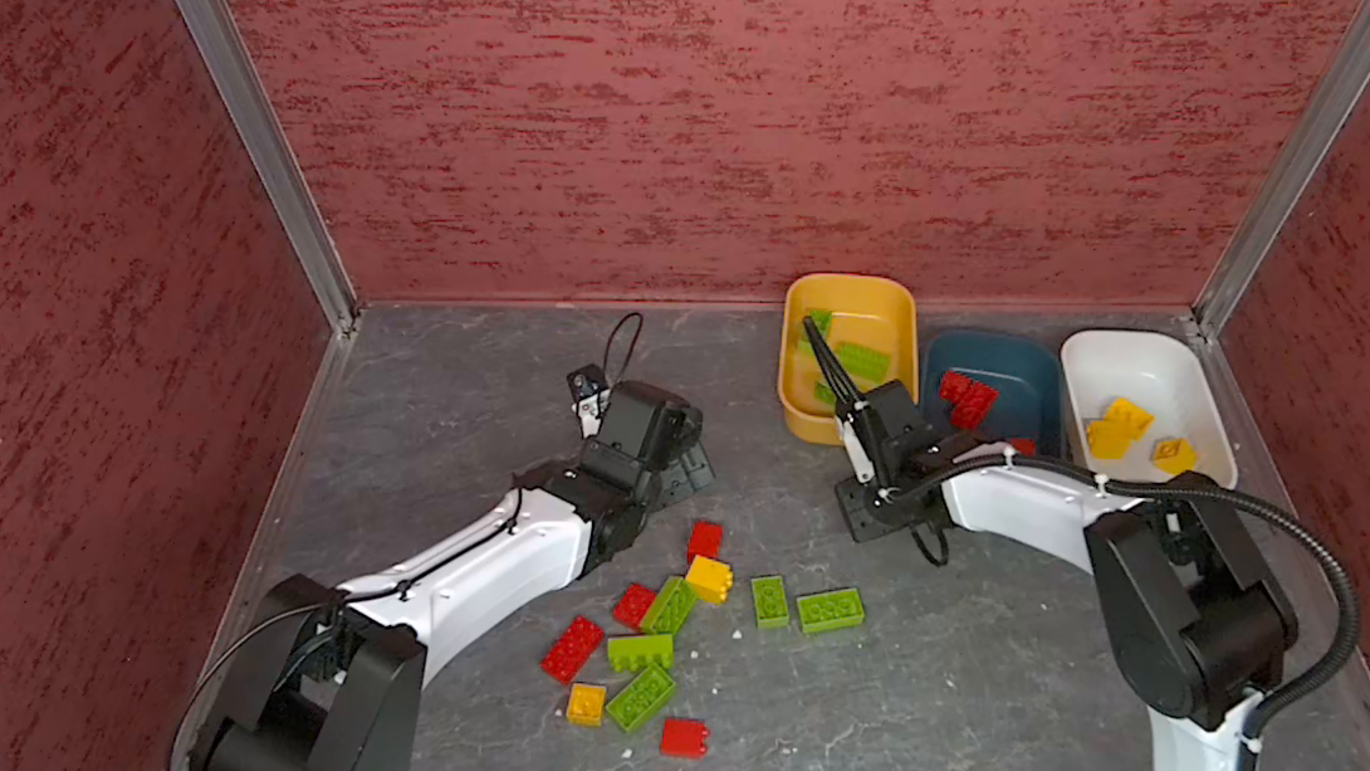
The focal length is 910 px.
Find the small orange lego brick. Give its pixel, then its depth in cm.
(586, 706), 88.3 cm
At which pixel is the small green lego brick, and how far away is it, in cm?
(771, 599), 94.7 cm
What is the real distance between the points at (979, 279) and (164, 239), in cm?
95.5
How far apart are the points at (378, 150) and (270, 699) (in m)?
0.79
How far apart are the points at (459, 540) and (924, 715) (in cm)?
53.1
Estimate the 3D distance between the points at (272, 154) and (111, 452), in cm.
40.6
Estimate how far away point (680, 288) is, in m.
1.26
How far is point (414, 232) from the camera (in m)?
1.18
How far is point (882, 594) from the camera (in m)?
0.97
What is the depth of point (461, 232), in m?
1.18
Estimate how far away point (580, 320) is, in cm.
122.8
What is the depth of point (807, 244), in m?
1.19
